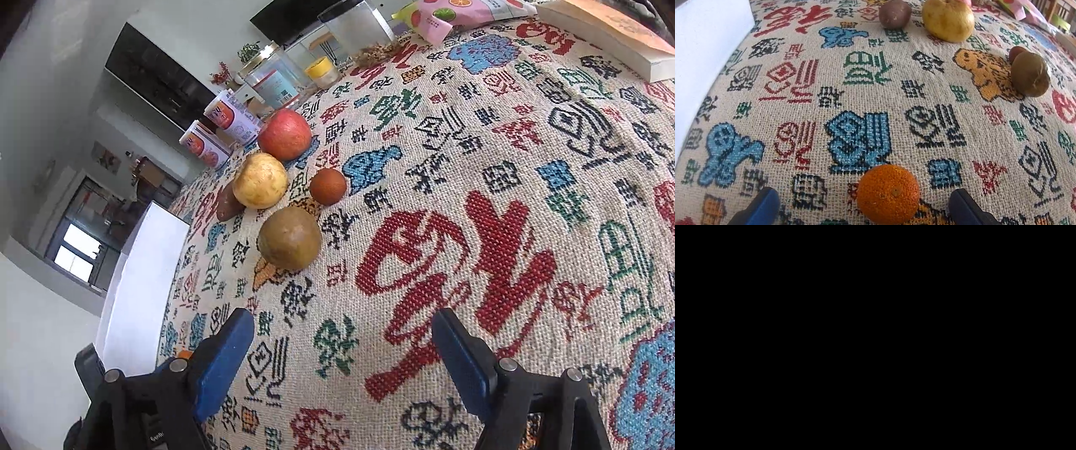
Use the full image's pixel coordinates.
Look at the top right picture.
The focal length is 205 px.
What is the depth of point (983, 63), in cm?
19.4
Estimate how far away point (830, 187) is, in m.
0.114
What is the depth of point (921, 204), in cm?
10.8
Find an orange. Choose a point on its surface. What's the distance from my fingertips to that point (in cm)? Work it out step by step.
Where the fingertips would meet: at (862, 185), depth ≈ 13.1 cm
Orange: at (888, 195), depth ≈ 9.0 cm
Ahead = object depth - fingertip depth = 9.0 - 13.1 = -4.1 cm
Right of the fingertips ≈ 1.2 cm
Down from the fingertips ≈ -0.6 cm
Distance = √(ahead² + right² + down²) = √((-4.1)² + 1.2² + (-0.6)²) = 4.3 cm
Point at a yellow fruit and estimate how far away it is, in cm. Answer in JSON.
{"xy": [947, 19], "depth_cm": 18.7}
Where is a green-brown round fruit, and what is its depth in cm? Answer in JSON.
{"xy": [1031, 75], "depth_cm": 14.0}
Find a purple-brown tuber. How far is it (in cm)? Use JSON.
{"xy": [894, 14], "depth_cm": 19.9}
